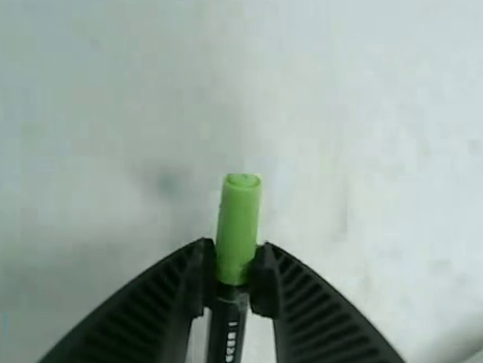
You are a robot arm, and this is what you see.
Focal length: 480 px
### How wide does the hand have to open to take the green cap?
~1.1 centimeters.

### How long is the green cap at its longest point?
~3.0 centimeters.

